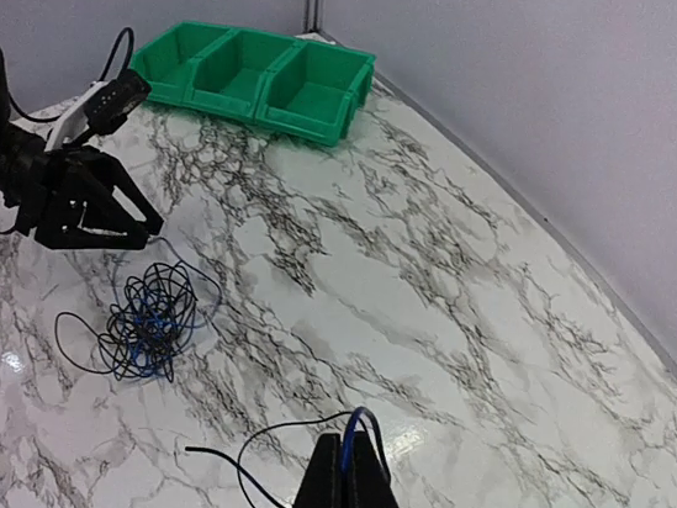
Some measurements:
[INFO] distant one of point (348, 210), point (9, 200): point (348, 210)
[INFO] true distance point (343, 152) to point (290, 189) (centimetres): 10.4
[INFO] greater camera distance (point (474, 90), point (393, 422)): point (474, 90)
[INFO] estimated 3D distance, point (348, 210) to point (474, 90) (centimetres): 27.3
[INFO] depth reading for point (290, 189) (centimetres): 52.2
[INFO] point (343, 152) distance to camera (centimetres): 57.5
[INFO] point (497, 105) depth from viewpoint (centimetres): 54.7
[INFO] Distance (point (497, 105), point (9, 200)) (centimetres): 59.2
